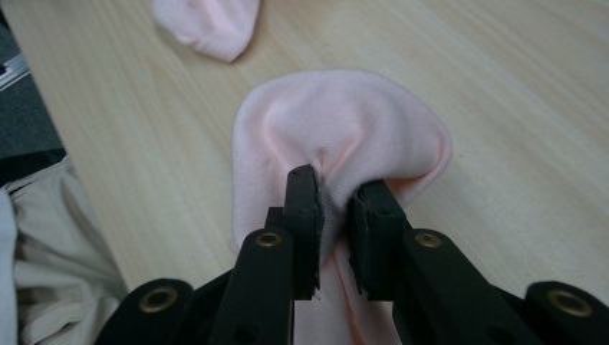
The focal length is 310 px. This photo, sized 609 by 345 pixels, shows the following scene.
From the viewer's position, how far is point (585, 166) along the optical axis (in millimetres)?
133

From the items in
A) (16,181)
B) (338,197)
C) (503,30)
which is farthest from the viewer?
(16,181)

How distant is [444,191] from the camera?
0.454 feet

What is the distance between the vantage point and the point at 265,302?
0.054m

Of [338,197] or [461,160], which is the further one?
[461,160]

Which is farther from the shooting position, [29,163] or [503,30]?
[29,163]

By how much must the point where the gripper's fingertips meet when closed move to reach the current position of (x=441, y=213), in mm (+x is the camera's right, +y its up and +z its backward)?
(52, -9, -24)

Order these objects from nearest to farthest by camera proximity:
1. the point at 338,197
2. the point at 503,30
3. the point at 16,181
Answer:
the point at 338,197
the point at 503,30
the point at 16,181

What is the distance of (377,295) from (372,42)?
0.134 meters

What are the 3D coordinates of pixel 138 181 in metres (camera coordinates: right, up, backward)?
(-0.086, -0.004, -0.163)

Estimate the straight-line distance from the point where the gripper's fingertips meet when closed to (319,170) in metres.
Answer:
0.016

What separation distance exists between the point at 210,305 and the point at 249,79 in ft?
0.432

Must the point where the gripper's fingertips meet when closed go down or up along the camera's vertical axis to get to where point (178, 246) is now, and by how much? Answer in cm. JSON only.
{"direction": "down", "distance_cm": 2.7}

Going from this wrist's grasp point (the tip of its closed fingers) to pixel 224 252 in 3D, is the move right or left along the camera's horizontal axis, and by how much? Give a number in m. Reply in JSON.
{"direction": "left", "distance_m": 0.046}

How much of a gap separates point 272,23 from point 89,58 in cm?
11.6

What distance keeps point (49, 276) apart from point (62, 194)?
0.058m

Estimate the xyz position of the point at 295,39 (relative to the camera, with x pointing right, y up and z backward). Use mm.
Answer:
(-4, 75, -174)

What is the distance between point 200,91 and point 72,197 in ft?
0.444

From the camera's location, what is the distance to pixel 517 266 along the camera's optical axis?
4.96 inches

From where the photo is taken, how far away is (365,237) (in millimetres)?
79

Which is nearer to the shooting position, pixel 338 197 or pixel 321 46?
pixel 338 197

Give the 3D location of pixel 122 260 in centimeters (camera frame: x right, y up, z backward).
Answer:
(-8.8, -4.3, -15.2)

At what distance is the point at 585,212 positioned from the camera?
0.128m

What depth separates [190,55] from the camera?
0.594 feet

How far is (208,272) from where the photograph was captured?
0.144 meters

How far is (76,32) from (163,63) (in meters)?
0.071

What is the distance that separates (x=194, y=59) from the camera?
0.180 m
